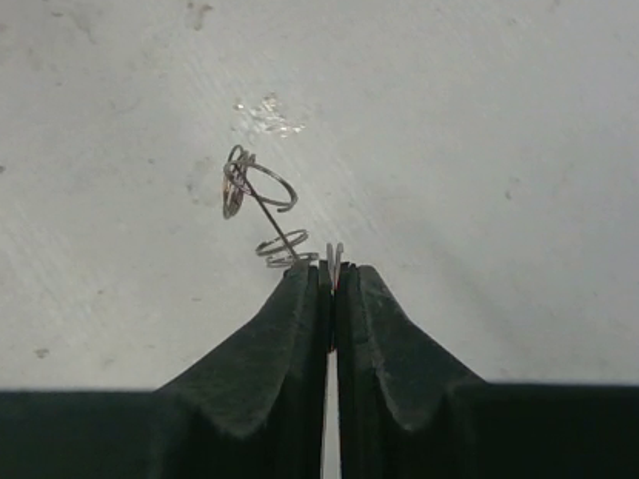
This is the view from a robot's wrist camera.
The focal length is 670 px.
In this picture, how far from the camera is point 535,42? Answer in a sentence.
Seen from the camera, point 535,42 lies at a depth of 340 millimeters.

Does point 288,83 fall at a range of less than 180 millimeters from the camera? (Y/N)
N

camera to point 538,108 distance pls
Answer in a sentence.
Along the camera's viewing axis, point 538,108 is 336 millimeters out.

What is the Euclidean distance between point 421,127 and point 96,265? Answer in a sentence.
distance from point 421,127 to point 96,265 is roughly 175 millimeters

distance from camera to point 421,127? Answer in a sentence.
The distance from the camera to point 421,127 comes out to 337 millimeters.

the depth at point 279,194? Answer in a sentence.
The range from the camera to point 279,194 is 334 millimeters.

